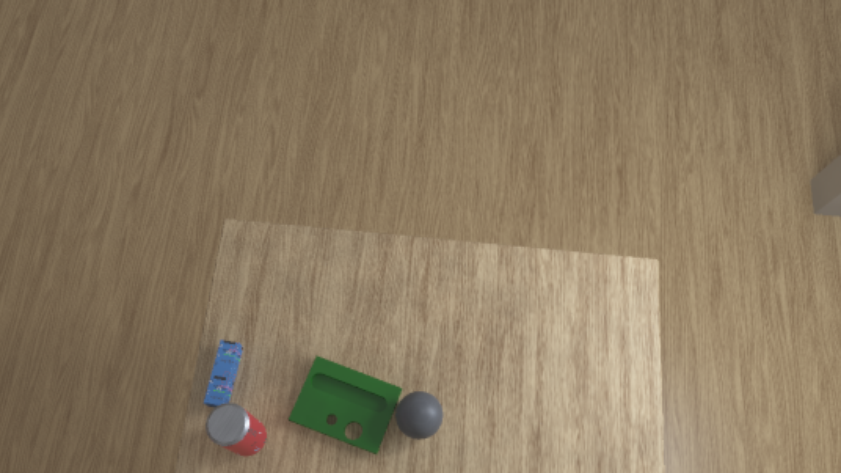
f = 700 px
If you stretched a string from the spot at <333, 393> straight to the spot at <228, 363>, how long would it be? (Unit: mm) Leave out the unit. 154
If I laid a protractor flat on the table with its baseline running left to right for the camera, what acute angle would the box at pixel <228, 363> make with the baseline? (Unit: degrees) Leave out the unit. 80
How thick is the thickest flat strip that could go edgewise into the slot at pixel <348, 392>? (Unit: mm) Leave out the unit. 23
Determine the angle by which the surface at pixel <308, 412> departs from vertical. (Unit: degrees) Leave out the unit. 90
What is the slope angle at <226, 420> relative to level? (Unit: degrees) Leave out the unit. 0
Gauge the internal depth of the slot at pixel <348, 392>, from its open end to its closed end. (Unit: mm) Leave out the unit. 11
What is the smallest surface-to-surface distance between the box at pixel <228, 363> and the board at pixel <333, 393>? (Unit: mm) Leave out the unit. 90
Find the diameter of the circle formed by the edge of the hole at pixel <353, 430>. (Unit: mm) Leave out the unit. 26
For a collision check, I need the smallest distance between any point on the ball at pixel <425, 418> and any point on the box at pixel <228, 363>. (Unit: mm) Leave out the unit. 238
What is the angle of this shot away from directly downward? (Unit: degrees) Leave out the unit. 23
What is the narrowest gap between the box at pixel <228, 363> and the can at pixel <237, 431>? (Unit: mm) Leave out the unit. 24
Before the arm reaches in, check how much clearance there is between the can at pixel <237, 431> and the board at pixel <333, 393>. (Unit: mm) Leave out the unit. 34
